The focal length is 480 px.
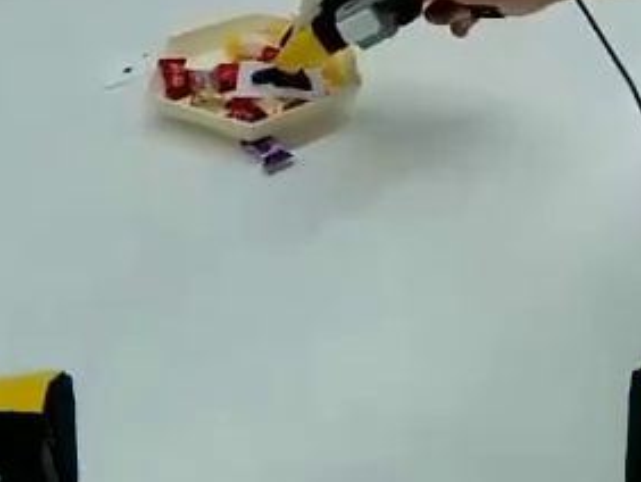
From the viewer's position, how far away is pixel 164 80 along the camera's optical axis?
17.20 inches

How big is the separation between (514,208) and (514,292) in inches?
3.24

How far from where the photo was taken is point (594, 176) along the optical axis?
383mm

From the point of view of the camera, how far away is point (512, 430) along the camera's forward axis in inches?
9.65

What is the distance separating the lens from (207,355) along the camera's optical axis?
0.914 feet

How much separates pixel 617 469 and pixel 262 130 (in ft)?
1.178

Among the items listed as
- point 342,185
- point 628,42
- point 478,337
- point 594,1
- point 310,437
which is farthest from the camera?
point 594,1

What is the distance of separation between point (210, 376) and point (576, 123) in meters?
0.418

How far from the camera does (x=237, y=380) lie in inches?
10.58

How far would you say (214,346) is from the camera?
0.282m

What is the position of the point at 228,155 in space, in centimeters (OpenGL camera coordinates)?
(-7.8, 7.0, -39.5)

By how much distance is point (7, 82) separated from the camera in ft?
1.576

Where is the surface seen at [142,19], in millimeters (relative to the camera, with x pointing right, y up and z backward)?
(-252, 296, -579)

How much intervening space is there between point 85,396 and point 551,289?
310 mm

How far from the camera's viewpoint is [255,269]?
1.052 ft

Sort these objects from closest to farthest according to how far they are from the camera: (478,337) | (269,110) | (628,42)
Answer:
(478,337) < (269,110) < (628,42)

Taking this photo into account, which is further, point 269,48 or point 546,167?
point 269,48

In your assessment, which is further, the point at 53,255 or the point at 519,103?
the point at 519,103

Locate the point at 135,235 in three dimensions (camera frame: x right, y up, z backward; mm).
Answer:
(-136, 1, -336)

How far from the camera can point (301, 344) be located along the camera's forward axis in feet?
0.935

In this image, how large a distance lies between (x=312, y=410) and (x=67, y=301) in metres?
0.179

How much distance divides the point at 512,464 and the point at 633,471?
0.174 m

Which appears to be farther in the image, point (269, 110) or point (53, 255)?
point (269, 110)
